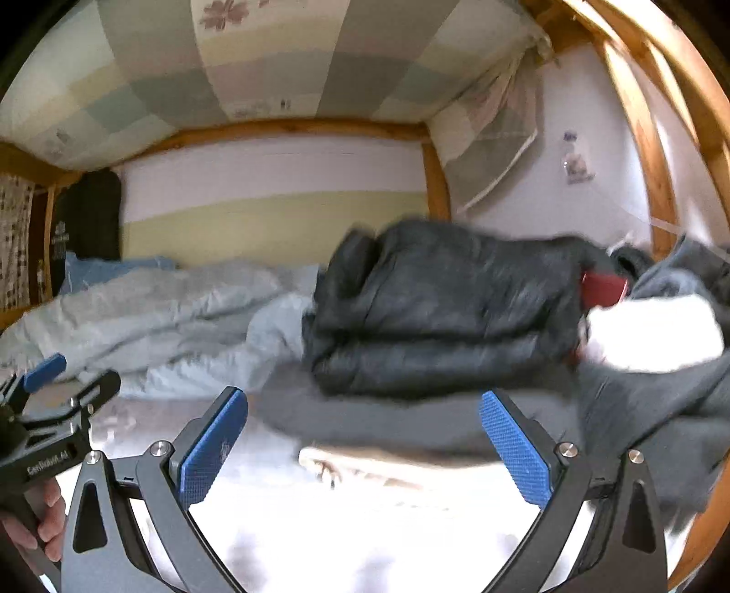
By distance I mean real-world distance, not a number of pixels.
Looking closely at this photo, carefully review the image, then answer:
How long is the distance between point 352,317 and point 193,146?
1.186 m

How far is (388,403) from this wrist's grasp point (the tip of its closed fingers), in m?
0.119

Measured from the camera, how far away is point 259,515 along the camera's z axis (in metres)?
0.232

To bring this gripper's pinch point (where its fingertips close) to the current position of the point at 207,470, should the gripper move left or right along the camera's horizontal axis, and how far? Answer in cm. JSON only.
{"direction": "left", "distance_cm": 5.0}

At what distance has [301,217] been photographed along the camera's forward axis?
1.086 metres

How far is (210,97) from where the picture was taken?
1.940 ft

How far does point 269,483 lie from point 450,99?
1206 mm

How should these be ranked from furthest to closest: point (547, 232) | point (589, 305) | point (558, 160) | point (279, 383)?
point (547, 232) → point (558, 160) → point (589, 305) → point (279, 383)

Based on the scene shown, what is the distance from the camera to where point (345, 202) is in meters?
1.129

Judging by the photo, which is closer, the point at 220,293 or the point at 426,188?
the point at 220,293

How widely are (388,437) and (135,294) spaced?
0.842 m

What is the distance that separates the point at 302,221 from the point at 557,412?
108.7 centimetres

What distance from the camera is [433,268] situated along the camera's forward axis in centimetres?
25.6

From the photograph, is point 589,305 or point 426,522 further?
point 589,305

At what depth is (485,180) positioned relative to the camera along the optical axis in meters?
0.829

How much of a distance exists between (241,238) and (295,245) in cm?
22.7

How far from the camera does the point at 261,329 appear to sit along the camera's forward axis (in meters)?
0.668

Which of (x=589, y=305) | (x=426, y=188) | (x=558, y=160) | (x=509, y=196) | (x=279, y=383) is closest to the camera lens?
(x=279, y=383)

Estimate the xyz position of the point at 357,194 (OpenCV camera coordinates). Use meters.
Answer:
(-0.027, -0.488, 1.137)

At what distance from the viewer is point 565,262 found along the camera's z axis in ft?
0.732

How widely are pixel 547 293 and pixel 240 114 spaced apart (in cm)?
108.0

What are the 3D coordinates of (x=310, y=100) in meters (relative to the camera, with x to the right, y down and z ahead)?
(-0.181, -0.718, 0.764)

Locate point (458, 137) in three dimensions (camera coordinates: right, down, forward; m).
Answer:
(0.361, -0.655, 0.888)

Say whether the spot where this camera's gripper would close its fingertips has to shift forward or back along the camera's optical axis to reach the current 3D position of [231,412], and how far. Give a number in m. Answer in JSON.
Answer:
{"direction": "back", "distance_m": 0.037}

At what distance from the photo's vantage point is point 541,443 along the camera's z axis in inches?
2.61

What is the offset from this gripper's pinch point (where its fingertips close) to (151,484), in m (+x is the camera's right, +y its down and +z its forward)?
(-0.056, 0.009, -0.083)

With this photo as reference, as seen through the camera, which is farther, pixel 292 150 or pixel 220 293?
pixel 292 150
